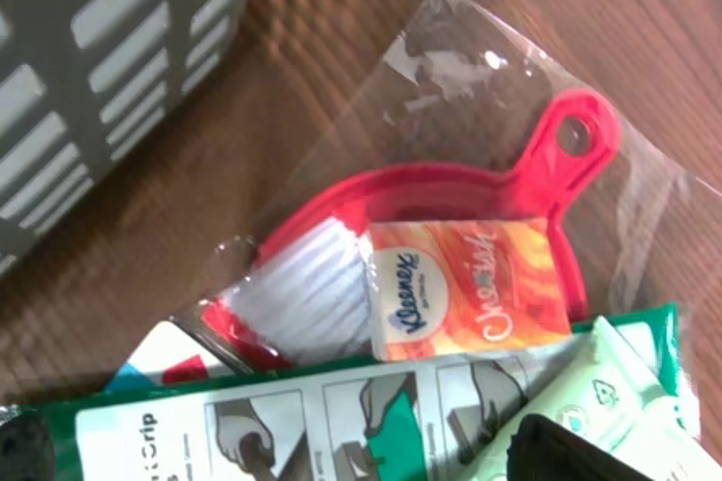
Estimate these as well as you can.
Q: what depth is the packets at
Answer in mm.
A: 223mm
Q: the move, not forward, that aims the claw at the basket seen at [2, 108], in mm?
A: 51mm to the left, then 54mm up
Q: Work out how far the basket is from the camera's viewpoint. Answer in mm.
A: 97mm
